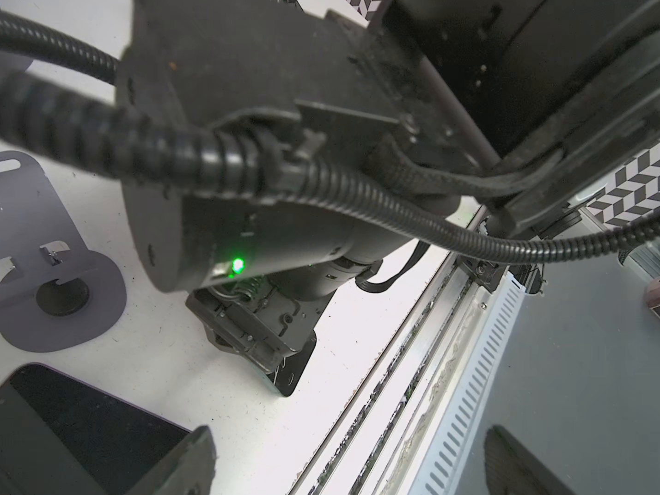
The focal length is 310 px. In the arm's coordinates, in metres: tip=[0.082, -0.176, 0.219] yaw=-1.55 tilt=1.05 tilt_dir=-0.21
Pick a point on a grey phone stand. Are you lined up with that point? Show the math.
Grey phone stand: at (10, 250)
Where the gripper would land if lowered vertically: (243, 446)
Offset right in the picture ≈ -0.179 m
Offset up in the picture ≈ 0.107 m
Picture right, in the arm's axes = (cos(yaw), sin(yaw)) = (cos(-1.55), sin(-1.55)) = (0.021, -1.000)
Picture up, in the arm's axes = (-sin(yaw), cos(yaw)) = (1.000, 0.021)
Move = offset right × picture right + offset up × picture up = -0.179 × (0.021, -1.000) + 0.107 × (1.000, 0.021) = (0.103, 0.181) m
New position = tip + move = (0.082, -0.176) + (0.103, 0.181) = (0.185, 0.005) m
Distance to move = √(0.103² + 0.181²) = 0.208 m
Lined up (within 0.02 m)? 0.208 ≥ 0.02, so no
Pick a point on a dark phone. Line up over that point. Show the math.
Dark phone: at (59, 437)
Where the gripper would land if lowered vertically: (243, 446)
Offset right in the picture ≈ -0.134 m
Offset up in the picture ≈ 0.005 m
Picture right, in the arm's axes = (cos(yaw), sin(yaw)) = (cos(-1.55), sin(-1.55)) = (0.021, -1.000)
Picture up, in the arm's axes = (-sin(yaw), cos(yaw)) = (1.000, 0.021)
Move = offset right × picture right + offset up × picture up = -0.134 × (0.021, -1.000) + 0.005 × (1.000, 0.021) = (0.002, 0.134) m
New position = tip + move = (0.082, -0.176) + (0.002, 0.134) = (0.084, -0.042) m
Distance to move = √(0.002² + 0.134²) = 0.134 m
Lined up before moving (within 0.02 m)? 0.134 ≥ 0.02, so no
